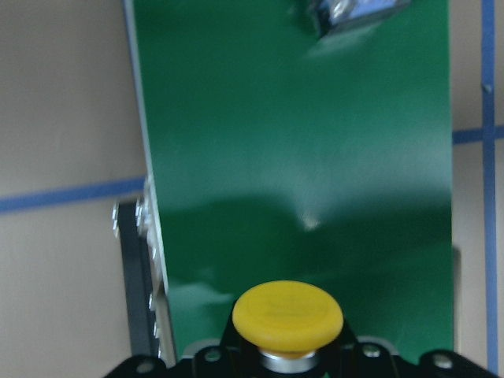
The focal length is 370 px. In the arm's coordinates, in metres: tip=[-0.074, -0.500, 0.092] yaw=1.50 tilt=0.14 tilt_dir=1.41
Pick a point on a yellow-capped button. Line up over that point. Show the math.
Yellow-capped button: pixel (287, 316)
Where the gripper would land: (282, 321)
Offset right in the picture ≈ -0.003 m
Offset up in the picture ≈ 0.013 m
Picture right, in the arm's axes = (cos(yaw), sin(yaw)) = (cos(1.50), sin(1.50)) = (0.071, 0.997)
Picture up, in the arm's axes = (-sin(yaw), cos(yaw)) = (-0.997, 0.071)
Move = offset right · picture right + offset up · picture up = -0.003 · (0.071, 0.997) + 0.013 · (-0.997, 0.071) = (-0.013, -0.002) m
Target = tip + move = (-0.074, -0.500) + (-0.013, -0.002) = (-0.087, -0.502) m
Distance to move = √((-0.013)² + (-0.002)²) = 0.013 m
Already lined up (within 0.02 m)? 0.013 < 0.02, so yes
